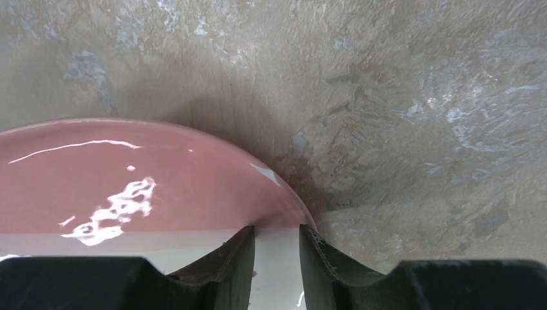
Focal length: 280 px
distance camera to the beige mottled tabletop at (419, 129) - 11.9 cm
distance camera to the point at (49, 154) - 14.4 cm
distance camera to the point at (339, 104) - 12.4 cm
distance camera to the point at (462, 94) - 10.8 cm
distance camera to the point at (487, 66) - 10.1 cm
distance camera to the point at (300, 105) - 12.9 cm
